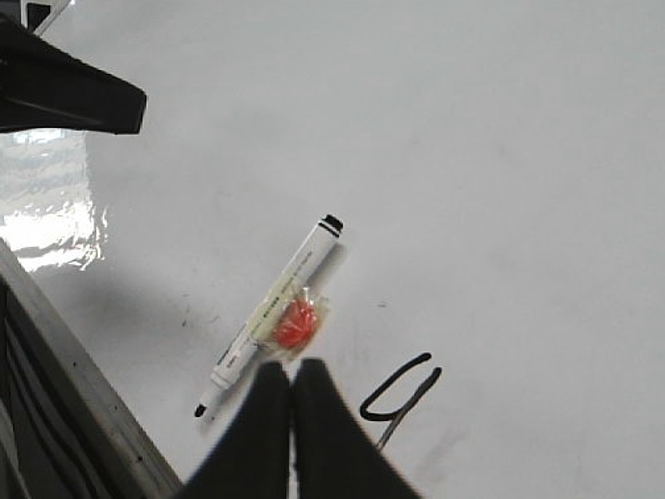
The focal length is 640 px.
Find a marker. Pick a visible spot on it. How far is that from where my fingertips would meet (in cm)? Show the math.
Where the fingertips would meet: at (295, 406), depth ≈ 11.7 cm
Marker: at (319, 243), depth ≈ 38.5 cm
Ahead = object depth - fingertip depth = 38.5 - 11.7 = 26.8 cm
Right of the fingertips ≈ 1.6 cm
Down from the fingertips ≈ -2.4 cm
Straight-line distance = √(ahead² + right² + down²) = √(26.8² + 1.6² + (-2.4)²) = 27.0 cm
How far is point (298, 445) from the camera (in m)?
0.084
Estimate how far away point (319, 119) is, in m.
0.467
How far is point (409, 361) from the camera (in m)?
0.330
